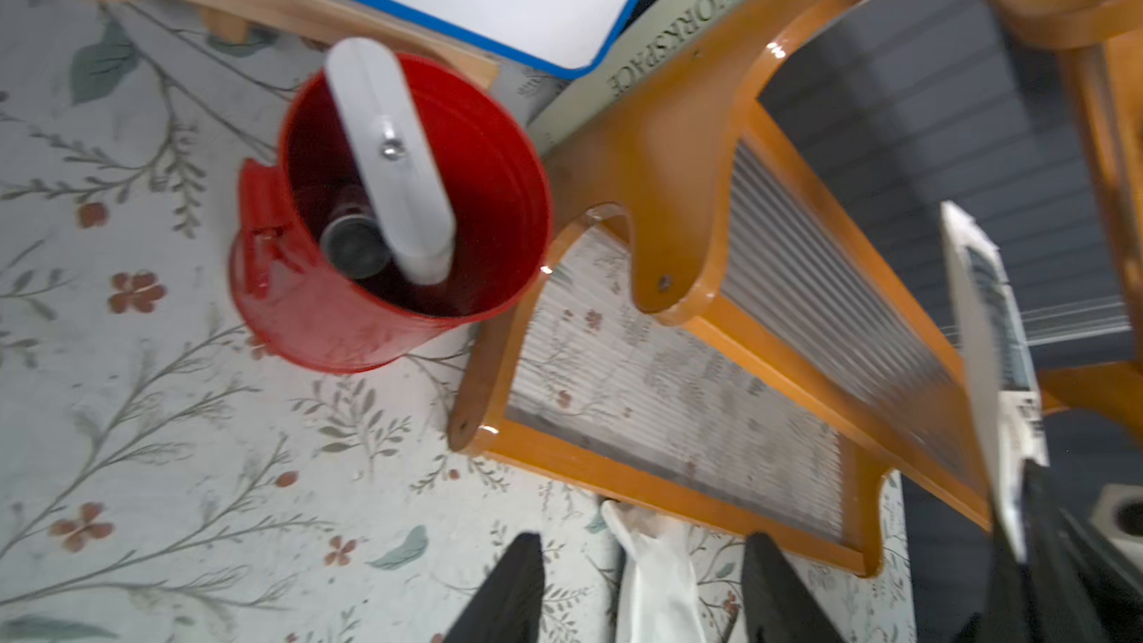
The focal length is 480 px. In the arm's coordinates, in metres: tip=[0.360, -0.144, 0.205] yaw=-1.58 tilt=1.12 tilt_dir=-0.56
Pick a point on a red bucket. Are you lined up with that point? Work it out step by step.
Red bucket: pixel (495, 187)
Where the gripper would land, going straight down: (331, 528)
Offset right in the picture ≈ 0.014 m
Offset up in the picture ≈ 0.137 m
Picture right, in the arm's axes = (cos(yaw), sin(yaw)) = (cos(-1.58), sin(-1.58)) = (-0.009, -1.000)
Picture up, in the arm's axes = (-sin(yaw), cos(yaw)) = (1.000, -0.009)
Move = offset right · picture right + offset up · picture up = 0.014 · (-0.009, -1.000) + 0.137 · (1.000, -0.009) = (0.137, -0.015) m
Goal = tip + move = (0.360, -0.144) + (0.137, -0.015) = (0.497, -0.159) m
Distance to move = √(0.137² + (-0.015)²) = 0.138 m
Lined up (within 0.02 m)? 0.138 ≥ 0.02, so no
